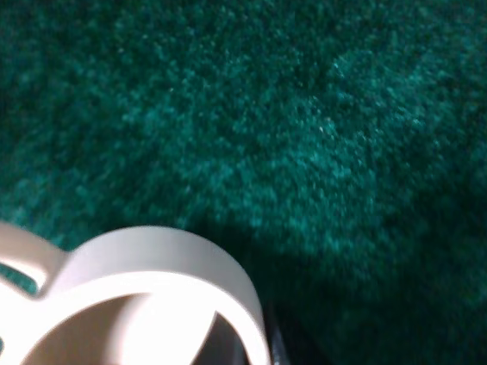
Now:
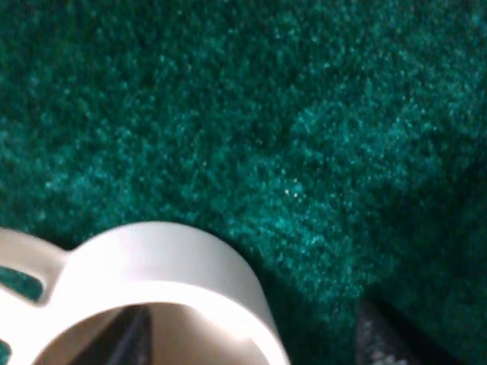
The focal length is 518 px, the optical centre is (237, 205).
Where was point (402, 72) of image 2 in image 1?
[422, 26]
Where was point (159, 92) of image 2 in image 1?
[219, 38]
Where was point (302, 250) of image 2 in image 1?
[332, 182]
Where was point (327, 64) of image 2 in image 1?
[359, 17]
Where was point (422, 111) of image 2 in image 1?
[438, 60]
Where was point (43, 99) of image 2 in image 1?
[126, 42]
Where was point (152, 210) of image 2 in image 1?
[208, 142]
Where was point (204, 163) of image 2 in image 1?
[253, 102]
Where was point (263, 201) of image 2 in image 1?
[301, 137]
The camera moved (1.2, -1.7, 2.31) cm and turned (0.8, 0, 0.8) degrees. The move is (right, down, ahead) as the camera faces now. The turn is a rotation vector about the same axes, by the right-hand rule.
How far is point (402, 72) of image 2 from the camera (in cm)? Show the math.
In image 1: (422, 26)
Lens distortion: small
Without the rotation = (422, 26) rotated by (-0.8, 0, -0.8) degrees = (419, 32)
Parallax in y = 32 - 72 = -40 px
Pixels from centre = 32 - 205 = -173 px
Depth = (focal length · move down - pixels from centre · move ahead) / parallax = (518 · (-1.7) - (-173) · 2.31) / (-40) = (-880.6 - (-399.63)) / (-40) = -480.97 / (-40) = 12.0 cm
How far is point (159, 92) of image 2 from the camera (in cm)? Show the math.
In image 1: (219, 38)
Lens distortion: small
Without the rotation = (219, 38) rotated by (-0.8, 0, -0.8) degrees = (217, 46)
Parallax in x = 217 - 159 = 58 px
Pixels from centre = 217 - 237 = -20 px
Depth = (focal length · move right - pixels from centre · move ahead) / parallax = (518 · 1.2 - (-20) · 2.31) / 58 = (621.6 - (-46.2)) / 58 = 667.8 / 58 = 11.5 cm
